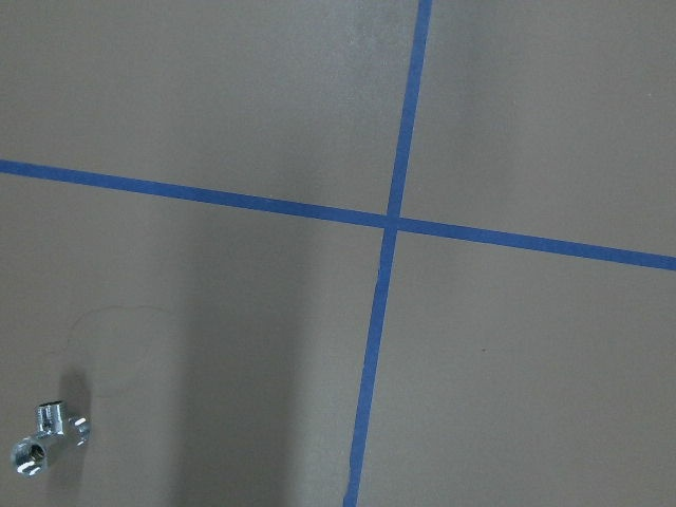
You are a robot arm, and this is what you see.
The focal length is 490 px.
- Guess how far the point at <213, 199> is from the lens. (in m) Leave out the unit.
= 0.377
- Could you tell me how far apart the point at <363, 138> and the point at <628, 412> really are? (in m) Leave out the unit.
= 0.291
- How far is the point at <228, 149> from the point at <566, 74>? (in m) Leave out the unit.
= 0.268
